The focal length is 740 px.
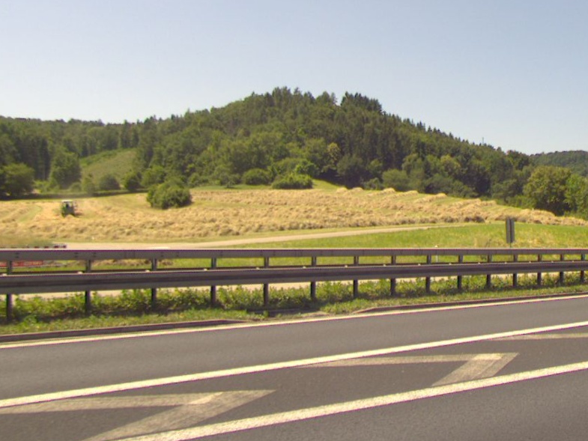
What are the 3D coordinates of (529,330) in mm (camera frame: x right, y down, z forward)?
(4031, 1809, 12323)

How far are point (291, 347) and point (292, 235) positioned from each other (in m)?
38.9

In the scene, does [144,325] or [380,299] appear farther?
[380,299]

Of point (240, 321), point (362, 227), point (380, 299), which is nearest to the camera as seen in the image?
point (240, 321)

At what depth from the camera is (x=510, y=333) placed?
11.9 m

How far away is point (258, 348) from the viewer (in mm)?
10329

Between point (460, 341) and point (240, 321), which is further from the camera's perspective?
point (240, 321)

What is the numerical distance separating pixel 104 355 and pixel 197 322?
3.87 m

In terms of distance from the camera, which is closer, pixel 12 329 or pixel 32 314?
pixel 12 329

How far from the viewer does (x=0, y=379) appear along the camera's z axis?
833 cm

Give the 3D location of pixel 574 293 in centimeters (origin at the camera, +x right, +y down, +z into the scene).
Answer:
(844, 209, 2151)

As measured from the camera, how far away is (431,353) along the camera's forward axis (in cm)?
991

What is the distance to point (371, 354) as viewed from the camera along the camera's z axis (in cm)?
977

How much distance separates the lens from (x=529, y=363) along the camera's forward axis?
8907 millimetres

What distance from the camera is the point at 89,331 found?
1253 cm

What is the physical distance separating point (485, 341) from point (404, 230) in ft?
134

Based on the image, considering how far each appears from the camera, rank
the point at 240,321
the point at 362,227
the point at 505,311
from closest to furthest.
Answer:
the point at 240,321 → the point at 505,311 → the point at 362,227

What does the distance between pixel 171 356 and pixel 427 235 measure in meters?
40.5

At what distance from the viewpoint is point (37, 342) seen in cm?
1124

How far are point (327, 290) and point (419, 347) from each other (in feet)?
25.4

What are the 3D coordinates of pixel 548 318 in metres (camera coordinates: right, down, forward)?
(5.02, 1.85, 14.14)

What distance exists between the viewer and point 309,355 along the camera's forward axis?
387 inches

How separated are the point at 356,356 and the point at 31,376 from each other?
384cm
